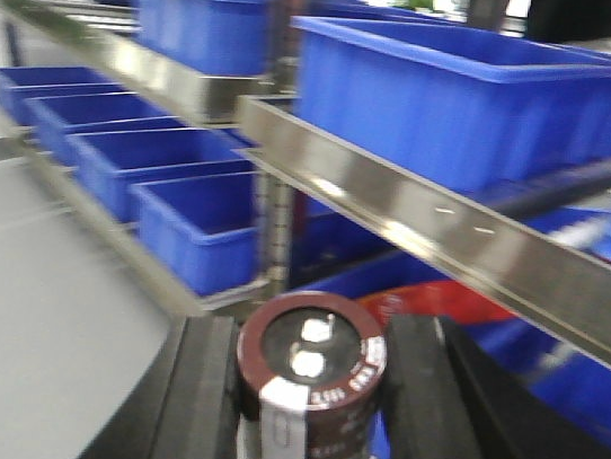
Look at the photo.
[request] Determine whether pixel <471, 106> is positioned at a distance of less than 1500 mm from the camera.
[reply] yes
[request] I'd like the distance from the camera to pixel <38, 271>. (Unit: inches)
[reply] about 75.9 in
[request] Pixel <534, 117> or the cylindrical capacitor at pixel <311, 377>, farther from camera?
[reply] pixel <534, 117>
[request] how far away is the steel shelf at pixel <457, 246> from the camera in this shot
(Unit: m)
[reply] about 0.693 m
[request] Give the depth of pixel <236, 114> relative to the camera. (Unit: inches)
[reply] about 44.3 in
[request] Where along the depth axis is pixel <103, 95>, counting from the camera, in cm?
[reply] about 221.3 cm
